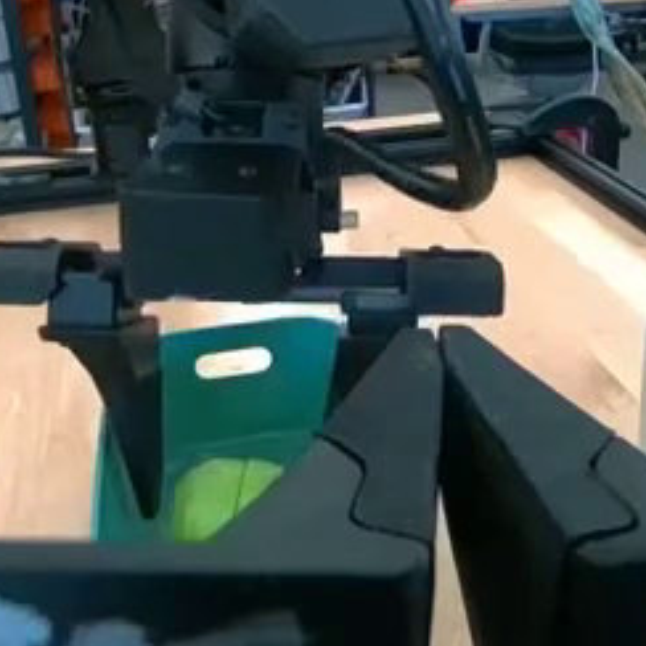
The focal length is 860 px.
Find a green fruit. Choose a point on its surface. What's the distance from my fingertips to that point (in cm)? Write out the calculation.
Where the fingertips would meet: pixel (433, 363), depth: about 10.9 cm
Green fruit: pixel (223, 485), depth: about 31.1 cm
Ahead = object depth - fingertip depth = 31.1 - 10.9 = 20.2 cm
Right of the fingertips: about -5.6 cm
Down from the fingertips: about 7.9 cm
Straight-line distance = sqrt(ahead^2 + right^2 + down^2) = sqrt(20.2^2 + (-5.6)^2 + 7.9^2) = 22.4 cm
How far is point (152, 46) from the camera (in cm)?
66.5
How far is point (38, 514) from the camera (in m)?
0.361
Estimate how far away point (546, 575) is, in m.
0.062
